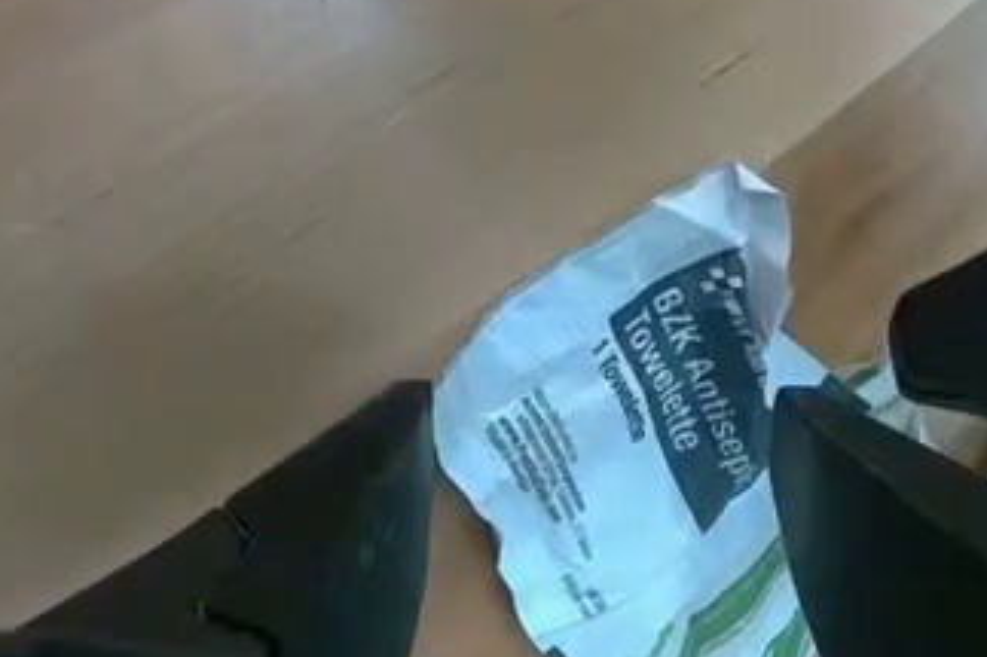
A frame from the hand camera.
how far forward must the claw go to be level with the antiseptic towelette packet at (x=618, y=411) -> 6 mm
